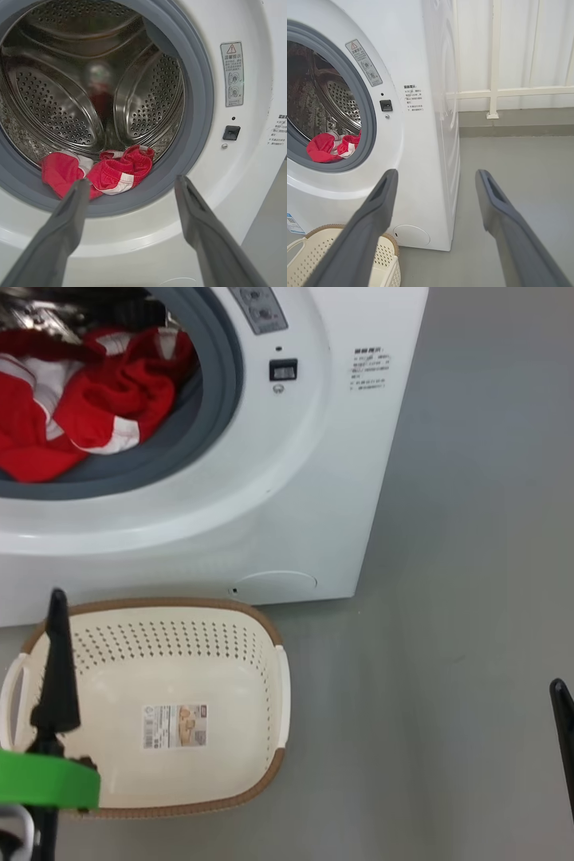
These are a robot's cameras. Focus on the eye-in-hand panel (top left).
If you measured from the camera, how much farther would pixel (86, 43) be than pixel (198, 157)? Approximately 17.0 centimeters.
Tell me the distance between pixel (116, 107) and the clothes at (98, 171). 25.2 centimeters or so.
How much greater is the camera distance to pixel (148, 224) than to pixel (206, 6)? Estimated 14.1 centimeters.
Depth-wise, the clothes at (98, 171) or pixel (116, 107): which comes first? The clothes at (98, 171) sits closer.
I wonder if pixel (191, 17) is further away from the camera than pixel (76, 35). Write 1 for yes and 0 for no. 0
